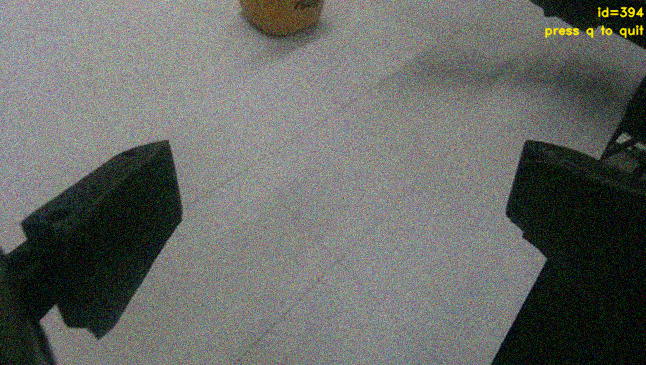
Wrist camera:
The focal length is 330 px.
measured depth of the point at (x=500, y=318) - 22 centimetres
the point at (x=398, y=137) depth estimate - 29 centimetres
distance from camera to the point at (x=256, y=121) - 27 centimetres
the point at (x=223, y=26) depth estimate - 32 centimetres
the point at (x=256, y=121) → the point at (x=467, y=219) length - 18 centimetres
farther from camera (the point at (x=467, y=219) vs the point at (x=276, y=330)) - the point at (x=467, y=219)
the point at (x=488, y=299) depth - 22 centimetres
